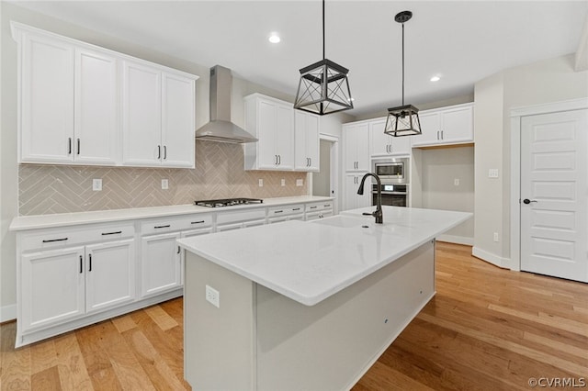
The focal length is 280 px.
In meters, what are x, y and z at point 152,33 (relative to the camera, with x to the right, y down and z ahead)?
(-1.49, -1.70, 2.91)

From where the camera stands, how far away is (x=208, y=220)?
3.13 meters

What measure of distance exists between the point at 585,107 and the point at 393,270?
337 centimetres

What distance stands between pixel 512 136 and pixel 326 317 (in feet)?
12.9

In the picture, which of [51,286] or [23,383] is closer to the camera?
[23,383]

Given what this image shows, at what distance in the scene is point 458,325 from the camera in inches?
95.9

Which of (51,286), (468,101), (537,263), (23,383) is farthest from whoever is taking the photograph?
(468,101)

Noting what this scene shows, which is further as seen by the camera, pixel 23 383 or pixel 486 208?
pixel 486 208

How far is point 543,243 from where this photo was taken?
3650mm

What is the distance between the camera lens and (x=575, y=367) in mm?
1889

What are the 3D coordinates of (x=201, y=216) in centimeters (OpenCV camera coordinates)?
(-103, 23, 308)

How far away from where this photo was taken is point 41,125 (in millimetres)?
2336

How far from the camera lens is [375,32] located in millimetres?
2895

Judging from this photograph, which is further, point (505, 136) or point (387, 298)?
point (505, 136)

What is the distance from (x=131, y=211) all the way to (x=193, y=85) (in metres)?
1.62

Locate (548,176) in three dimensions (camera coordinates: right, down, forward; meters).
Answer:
(3.29, -0.24, 3.57)

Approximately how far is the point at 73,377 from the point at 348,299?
72.6 inches

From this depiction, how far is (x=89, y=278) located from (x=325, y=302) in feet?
6.88

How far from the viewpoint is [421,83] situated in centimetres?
437

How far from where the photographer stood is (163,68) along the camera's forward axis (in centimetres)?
303

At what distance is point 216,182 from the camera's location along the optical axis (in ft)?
12.8

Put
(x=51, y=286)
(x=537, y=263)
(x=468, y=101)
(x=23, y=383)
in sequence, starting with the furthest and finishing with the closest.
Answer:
(x=468, y=101)
(x=537, y=263)
(x=51, y=286)
(x=23, y=383)

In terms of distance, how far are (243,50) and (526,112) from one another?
3758mm
